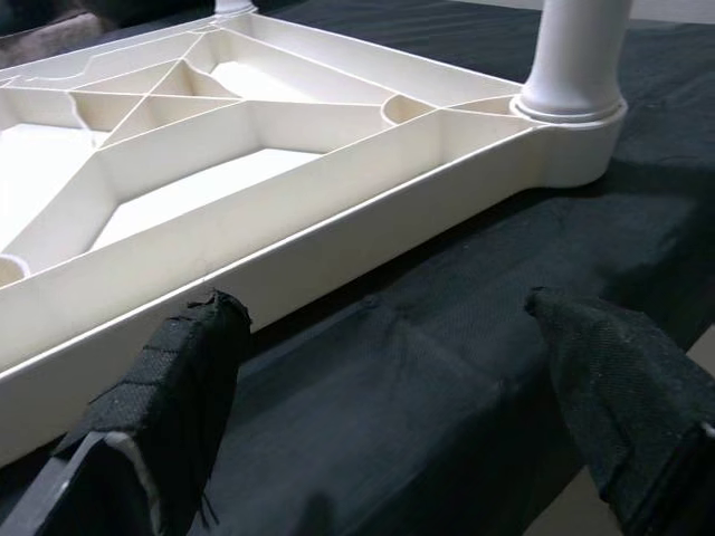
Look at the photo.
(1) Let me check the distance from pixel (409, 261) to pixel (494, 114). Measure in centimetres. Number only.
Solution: 8.9
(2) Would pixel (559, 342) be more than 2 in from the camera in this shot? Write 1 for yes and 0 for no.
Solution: 1
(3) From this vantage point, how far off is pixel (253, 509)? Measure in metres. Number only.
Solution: 0.133
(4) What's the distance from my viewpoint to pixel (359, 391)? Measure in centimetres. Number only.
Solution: 15.8
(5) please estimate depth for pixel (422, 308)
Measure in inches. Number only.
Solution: 7.2
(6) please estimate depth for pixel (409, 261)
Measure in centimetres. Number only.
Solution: 20.4
